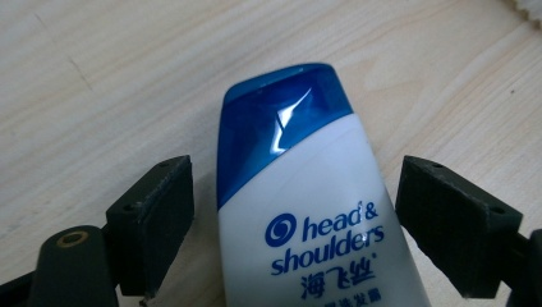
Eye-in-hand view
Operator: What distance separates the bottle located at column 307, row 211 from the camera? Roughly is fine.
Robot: 8 centimetres
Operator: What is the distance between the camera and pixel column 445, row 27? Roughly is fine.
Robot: 13 centimetres
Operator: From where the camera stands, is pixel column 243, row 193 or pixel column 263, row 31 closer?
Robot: Pixel column 243, row 193
